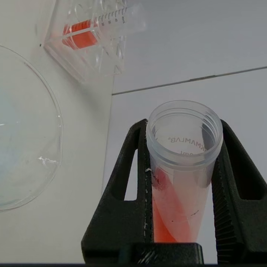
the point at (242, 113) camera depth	35.4 cm
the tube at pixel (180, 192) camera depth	10.9 cm
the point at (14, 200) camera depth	23.3 cm
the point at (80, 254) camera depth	32.6 cm
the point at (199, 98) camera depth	39.4 cm
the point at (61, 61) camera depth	33.2 cm
